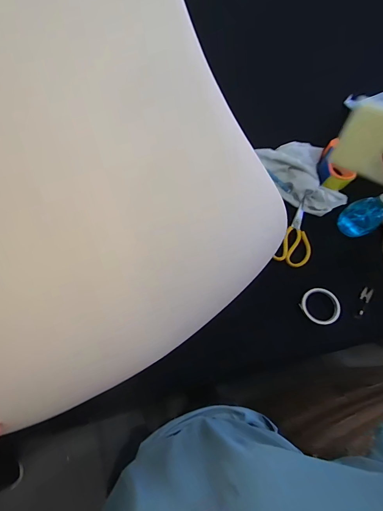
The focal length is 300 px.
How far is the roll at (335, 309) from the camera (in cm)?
77.1
